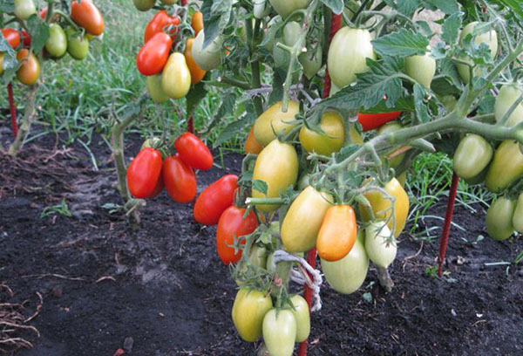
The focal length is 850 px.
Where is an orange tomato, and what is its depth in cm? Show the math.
Pixel: (336, 233)
Edge pixels: (329, 260), (346, 205)
Size in pixels = sqrt((346 - 329)^2 + (260 - 205)^2) = 58 px
True size: about 5.2 cm
Distance = focal length * true size / size in pixels = 850 * 5.2 / 58 = 76.2 cm
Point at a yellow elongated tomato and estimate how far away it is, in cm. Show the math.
Pixel: (275, 171)
Edge pixels: (263, 210), (283, 143)
Size in pixels = sqrt((283 - 263)^2 + (210 - 143)^2) = 70 px
True size: about 7.2 cm
Distance = focal length * true size / size in pixels = 850 * 7.2 / 70 = 87.4 cm
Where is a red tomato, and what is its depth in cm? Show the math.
Pixel: (233, 230)
Edge pixels: (221, 261), (242, 208)
Size in pixels = sqrt((242 - 221)^2 + (261 - 208)^2) = 57 px
True size: about 6.9 cm
Distance = focal length * true size / size in pixels = 850 * 6.9 / 57 = 102.9 cm
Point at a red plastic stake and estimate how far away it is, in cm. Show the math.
Pixel: (447, 222)
Edge pixels: (439, 276), (455, 174)
Size in pixels = sqrt((455 - 439)^2 + (276 - 174)^2) = 103 px
True size: about 15.9 cm
Distance = focal length * true size / size in pixels = 850 * 15.9 / 103 = 131.2 cm
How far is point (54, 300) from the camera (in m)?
1.383
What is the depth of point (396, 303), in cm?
137.7
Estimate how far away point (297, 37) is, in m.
0.848
